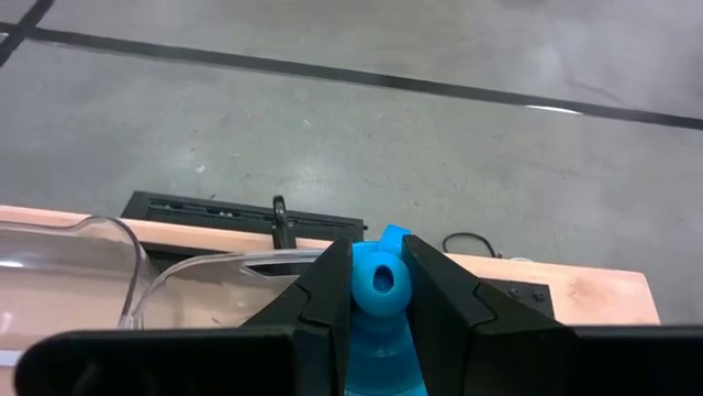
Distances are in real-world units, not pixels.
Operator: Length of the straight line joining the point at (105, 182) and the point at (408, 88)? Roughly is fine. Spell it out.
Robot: one thousand two hundred fifty-eight millimetres
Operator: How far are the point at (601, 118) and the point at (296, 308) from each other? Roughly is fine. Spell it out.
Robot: two thousand forty-three millimetres
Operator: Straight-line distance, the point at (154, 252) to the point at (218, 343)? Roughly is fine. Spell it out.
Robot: two hundred eighty-one millimetres
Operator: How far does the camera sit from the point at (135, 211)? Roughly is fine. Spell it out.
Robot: six hundred twenty-nine millimetres
